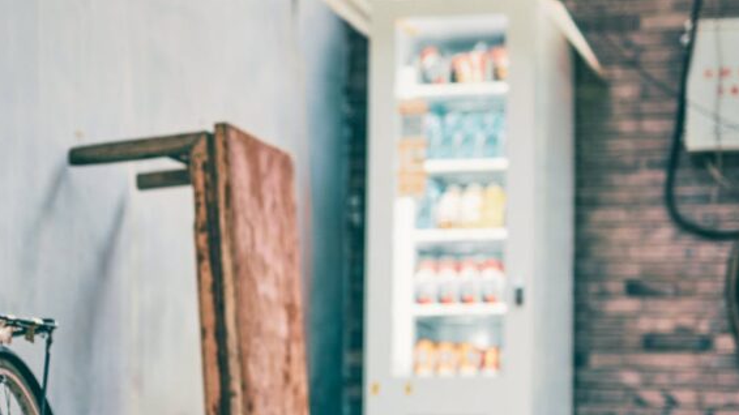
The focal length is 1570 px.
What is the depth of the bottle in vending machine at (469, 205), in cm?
897.7
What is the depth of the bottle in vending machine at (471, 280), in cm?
889.1
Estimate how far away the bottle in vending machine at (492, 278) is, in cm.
886.7
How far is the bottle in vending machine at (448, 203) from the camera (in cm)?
900.0
